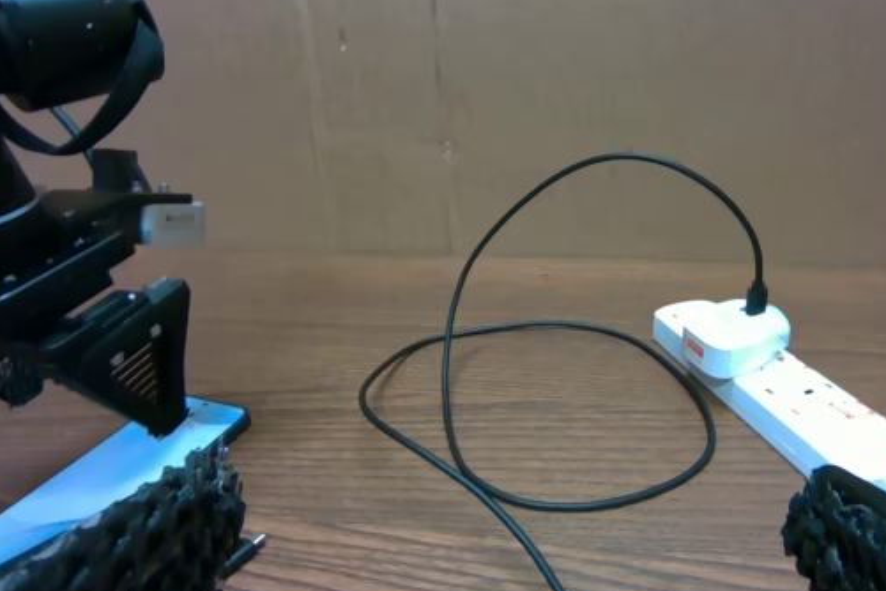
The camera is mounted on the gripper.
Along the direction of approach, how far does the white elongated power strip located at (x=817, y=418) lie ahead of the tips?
Roughly 20.4 centimeters.
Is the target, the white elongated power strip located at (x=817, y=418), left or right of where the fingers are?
Pretty sure it's right.
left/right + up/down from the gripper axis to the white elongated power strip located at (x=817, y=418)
Move 17.0 centimeters to the right and 14.2 centimeters down.
